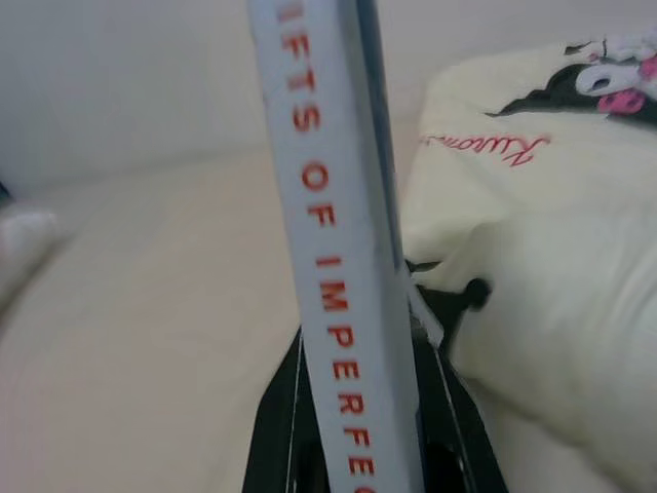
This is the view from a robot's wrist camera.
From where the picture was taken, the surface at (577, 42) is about 22.1 in away.
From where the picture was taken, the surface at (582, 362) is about 7.5 in away.
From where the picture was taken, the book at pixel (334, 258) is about 2.3 in away.
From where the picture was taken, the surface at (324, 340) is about 2.4 in away.
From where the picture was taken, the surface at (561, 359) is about 7.7 in away.
